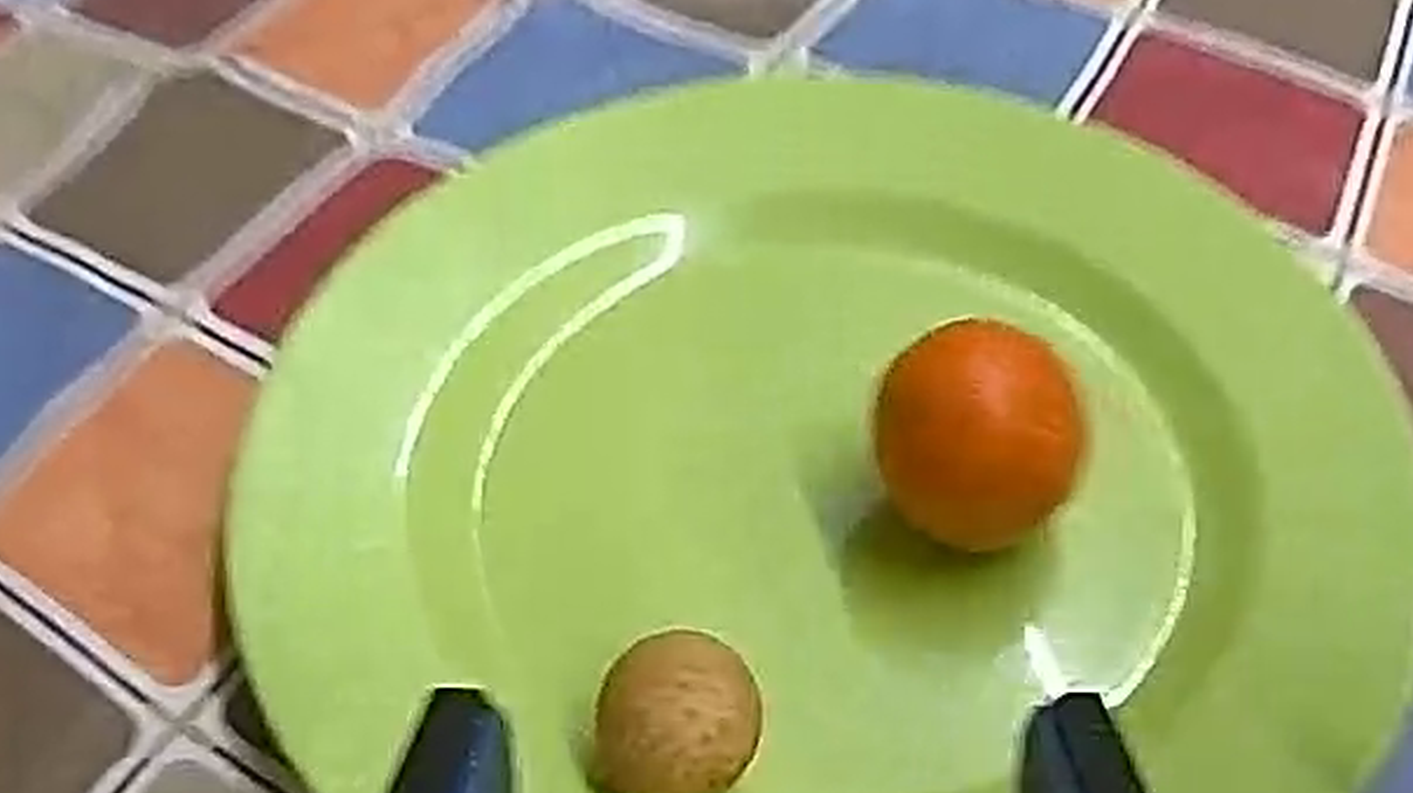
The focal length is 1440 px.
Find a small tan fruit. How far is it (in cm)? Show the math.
Pixel: (684, 712)
Endpoints: (595, 721), (761, 721)
Size in pixels = 761 - 595 = 166 px
Actual size ~ 2.5 cm
Depth = focal length * actual size / size in pixels = 1440 * 2.5 / 166 = 21.7 cm
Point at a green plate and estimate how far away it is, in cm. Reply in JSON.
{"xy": [567, 415], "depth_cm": 27.8}
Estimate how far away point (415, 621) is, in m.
0.235
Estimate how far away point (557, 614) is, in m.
0.246
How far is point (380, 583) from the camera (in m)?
0.239
